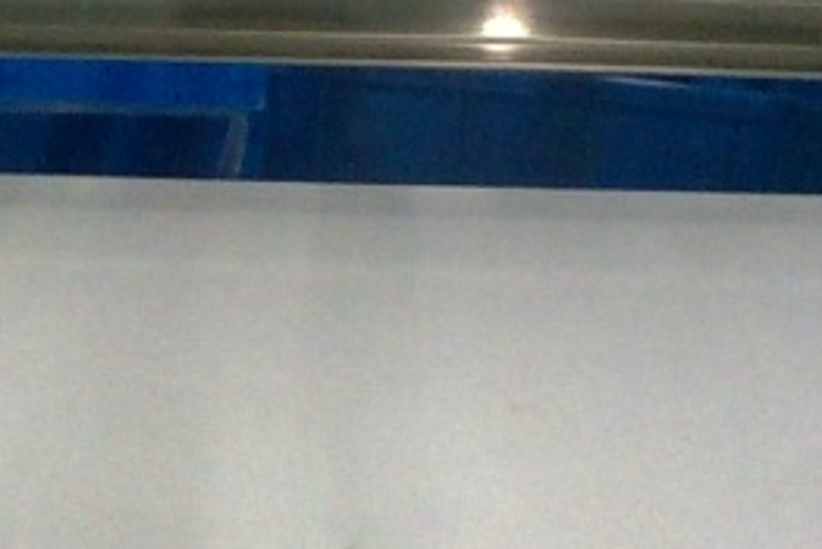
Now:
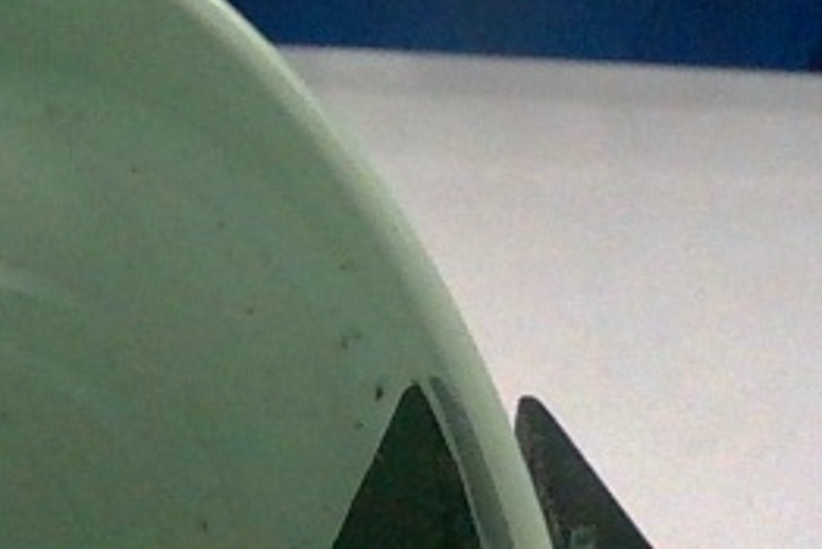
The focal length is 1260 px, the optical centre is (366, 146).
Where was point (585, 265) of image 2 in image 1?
[661, 351]
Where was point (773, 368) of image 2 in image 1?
out of view
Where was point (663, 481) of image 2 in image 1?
[746, 526]
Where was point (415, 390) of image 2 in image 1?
on the gripper
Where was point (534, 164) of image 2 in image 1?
[611, 272]
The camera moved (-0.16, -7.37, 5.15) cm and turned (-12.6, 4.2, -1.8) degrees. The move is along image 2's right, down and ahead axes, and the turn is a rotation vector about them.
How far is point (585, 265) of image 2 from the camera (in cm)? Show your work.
Same point in image 1: (661, 351)
Lens distortion: small
With the camera's turn undone = (661, 351) rotated by (12.6, -4.2, 1.8) degrees = (560, 79)
Shift in y = 79 - 265 = -186 px
Pixels from centre = 79 - 146 = -67 px
Depth = (focal length * move down - pixels from centre * move ahead) / shift = (1260 * (-7.37) - (-67) * 5.15) / (-186) = (-9286.2 - (-345.05)) / (-186) = -8941.15 / (-186) = 48.1 cm
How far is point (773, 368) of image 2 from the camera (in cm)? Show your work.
Same point in image 1: out of view, so can't triangulate
Depth: about 45.7 cm
